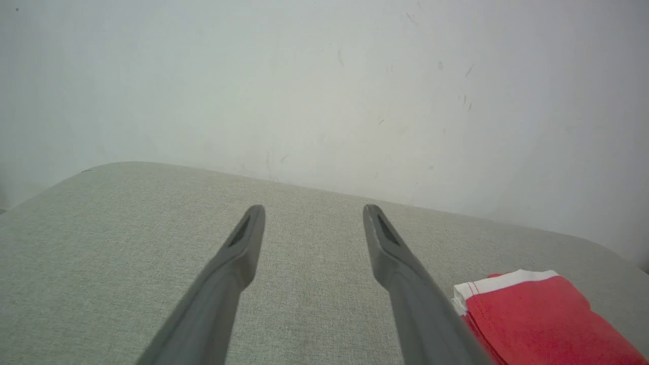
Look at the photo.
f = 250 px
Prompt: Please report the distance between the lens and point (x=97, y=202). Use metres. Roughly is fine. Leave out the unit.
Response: 0.32

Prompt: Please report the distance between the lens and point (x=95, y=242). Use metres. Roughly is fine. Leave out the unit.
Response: 0.25

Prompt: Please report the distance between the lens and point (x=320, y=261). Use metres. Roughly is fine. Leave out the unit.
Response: 0.28

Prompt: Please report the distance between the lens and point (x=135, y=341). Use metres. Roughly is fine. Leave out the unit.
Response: 0.18

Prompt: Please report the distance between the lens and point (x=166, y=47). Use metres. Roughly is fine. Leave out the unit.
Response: 0.49

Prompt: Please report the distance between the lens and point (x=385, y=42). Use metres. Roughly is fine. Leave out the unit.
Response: 0.48

